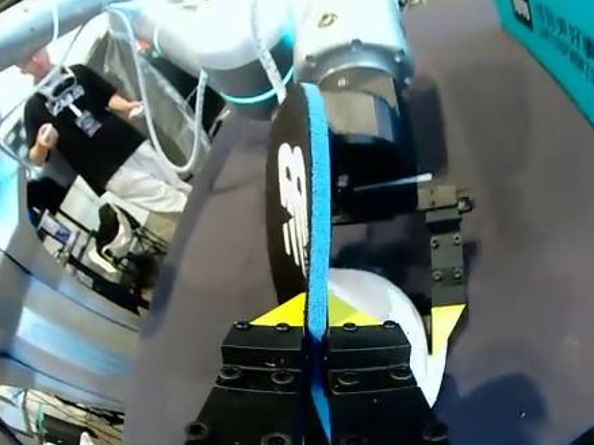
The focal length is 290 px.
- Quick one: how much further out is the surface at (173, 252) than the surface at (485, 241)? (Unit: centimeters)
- ~27.7 cm
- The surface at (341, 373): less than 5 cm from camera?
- nope
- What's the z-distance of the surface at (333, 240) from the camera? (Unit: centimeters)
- ~28.6 cm
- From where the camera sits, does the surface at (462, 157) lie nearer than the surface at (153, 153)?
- yep
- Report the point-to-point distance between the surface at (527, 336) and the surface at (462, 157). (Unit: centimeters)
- ~17.9 cm
